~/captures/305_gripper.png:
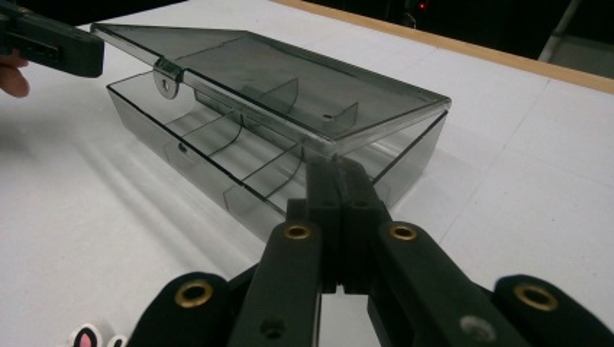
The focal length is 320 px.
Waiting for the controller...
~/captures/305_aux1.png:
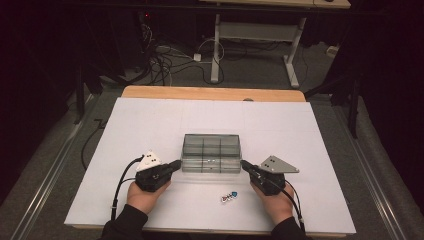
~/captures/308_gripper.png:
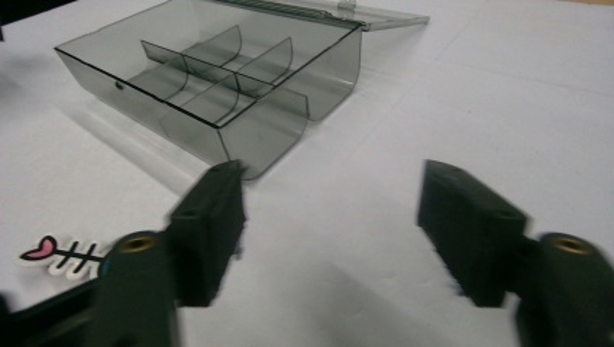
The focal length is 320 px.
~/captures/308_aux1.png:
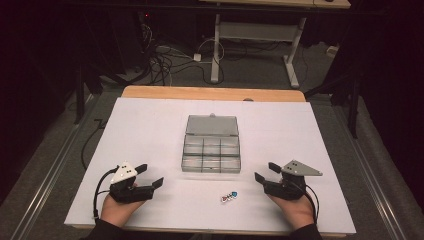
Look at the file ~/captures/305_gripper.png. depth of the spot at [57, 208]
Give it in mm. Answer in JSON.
{"value_mm": 185}

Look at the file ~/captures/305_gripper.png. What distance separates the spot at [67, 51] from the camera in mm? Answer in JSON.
{"value_mm": 184}

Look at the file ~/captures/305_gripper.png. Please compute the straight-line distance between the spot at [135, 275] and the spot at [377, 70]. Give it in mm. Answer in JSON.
{"value_mm": 282}

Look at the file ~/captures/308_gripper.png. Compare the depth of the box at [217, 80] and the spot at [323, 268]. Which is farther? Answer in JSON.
{"value": "box at [217, 80]"}

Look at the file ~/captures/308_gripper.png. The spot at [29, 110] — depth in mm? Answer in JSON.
{"value_mm": 254}

